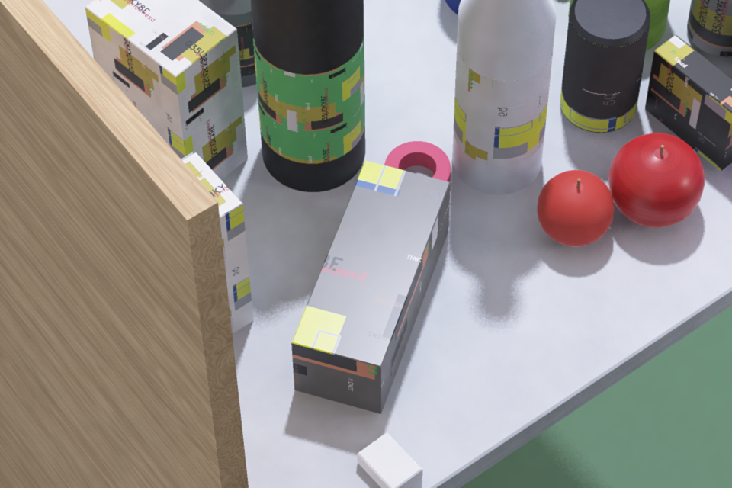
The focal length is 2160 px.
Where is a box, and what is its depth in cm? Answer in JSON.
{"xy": [371, 287], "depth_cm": 167.0}
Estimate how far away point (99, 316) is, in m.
1.443
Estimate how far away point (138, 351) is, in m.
1.401
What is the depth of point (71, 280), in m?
1.458
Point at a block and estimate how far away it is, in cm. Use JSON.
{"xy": [389, 463], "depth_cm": 164.5}
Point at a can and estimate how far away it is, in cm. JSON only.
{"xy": [604, 62], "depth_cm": 176.4}
